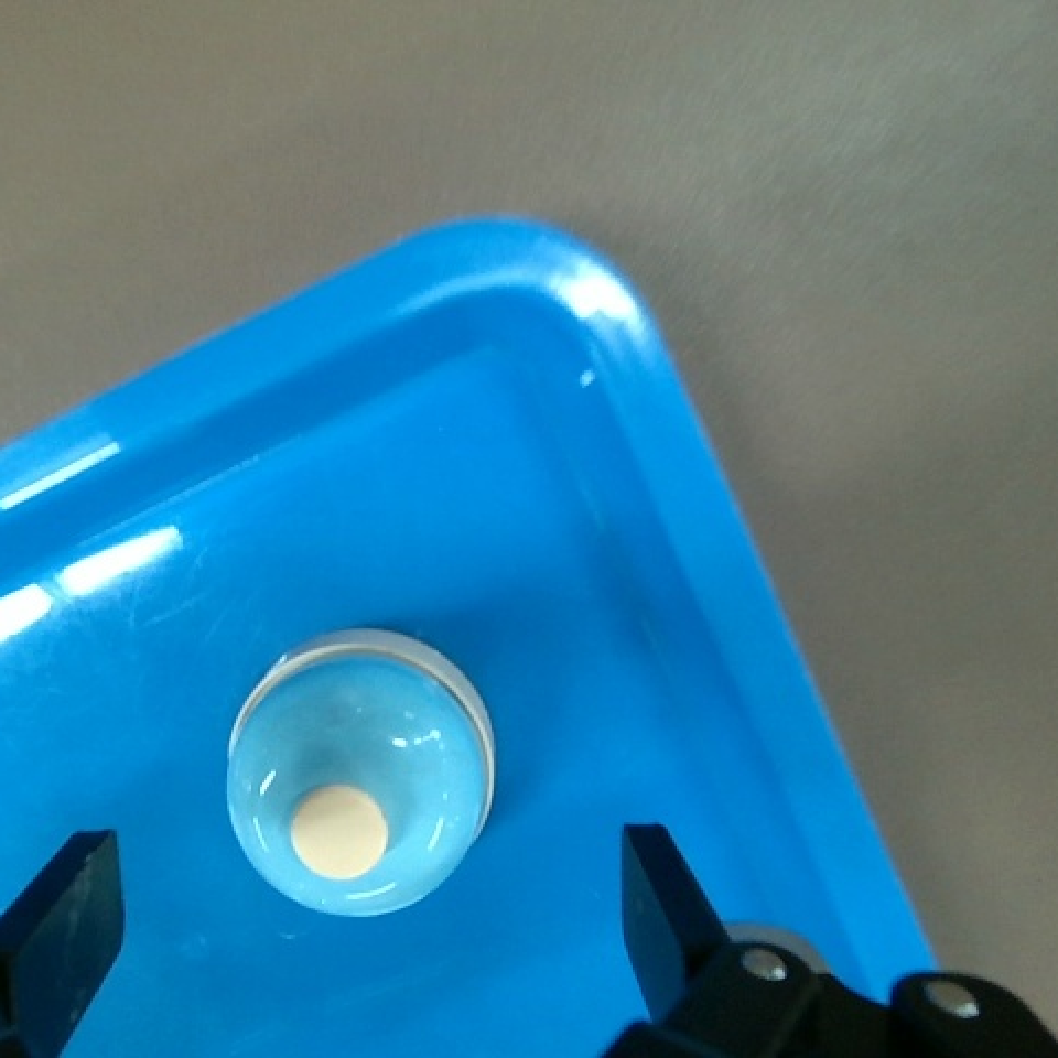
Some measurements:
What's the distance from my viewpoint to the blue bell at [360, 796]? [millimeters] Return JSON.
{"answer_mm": 174}
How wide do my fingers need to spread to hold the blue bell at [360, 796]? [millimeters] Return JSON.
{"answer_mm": 59}
